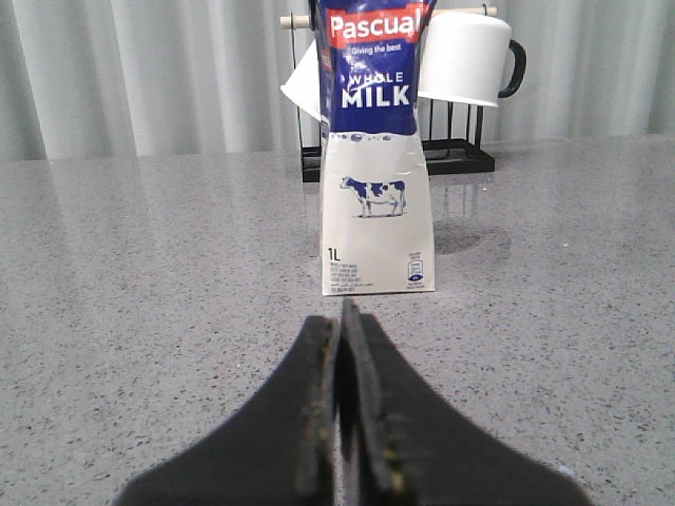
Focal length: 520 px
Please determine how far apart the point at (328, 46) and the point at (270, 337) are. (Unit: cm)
Straight line: 16.6 centimeters.

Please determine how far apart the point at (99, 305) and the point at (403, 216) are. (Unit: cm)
Straight line: 20.9 centimeters.

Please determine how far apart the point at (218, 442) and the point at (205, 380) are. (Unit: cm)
Straight line: 21.1 centimeters.

